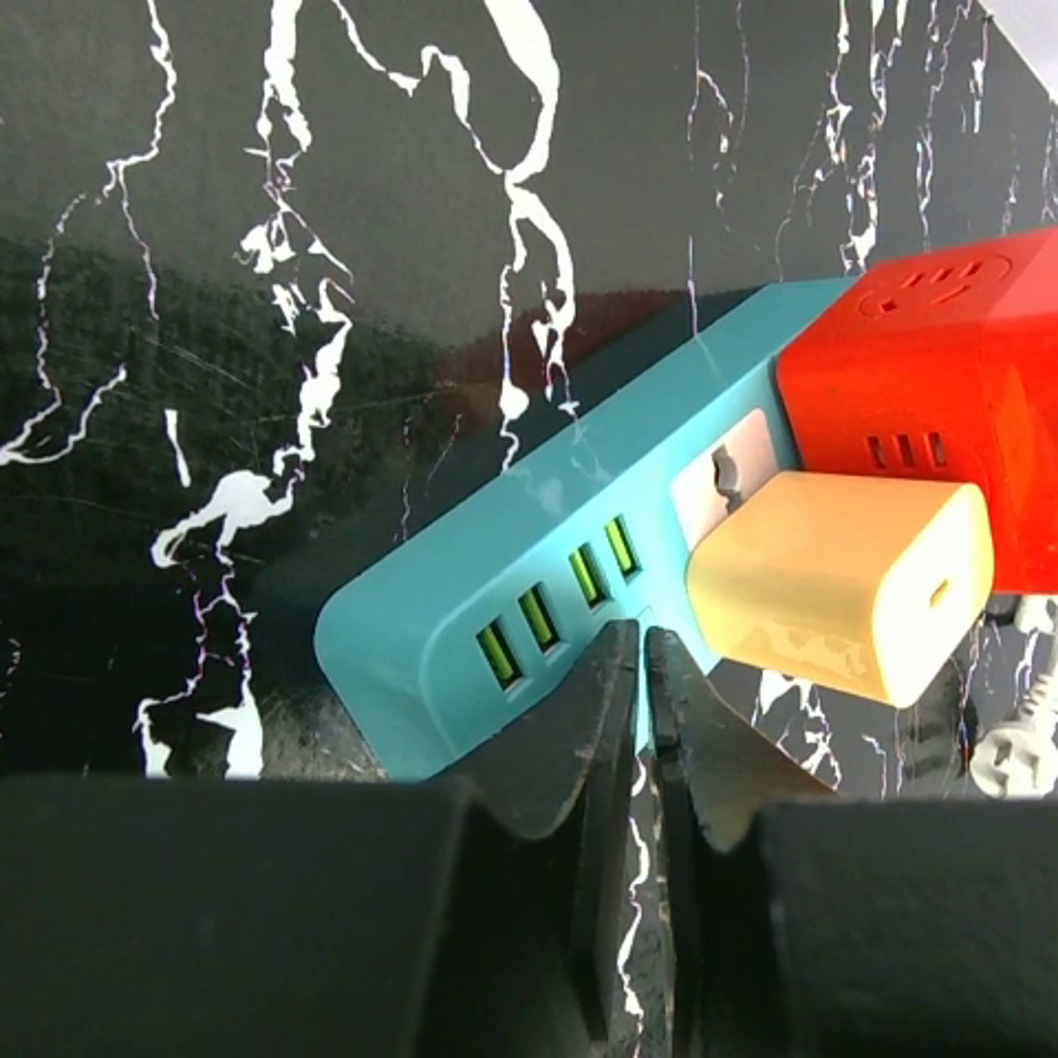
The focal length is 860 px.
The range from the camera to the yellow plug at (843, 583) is 6 inches.
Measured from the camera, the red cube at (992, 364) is 6 inches away.
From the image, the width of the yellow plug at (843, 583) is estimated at 2 inches.
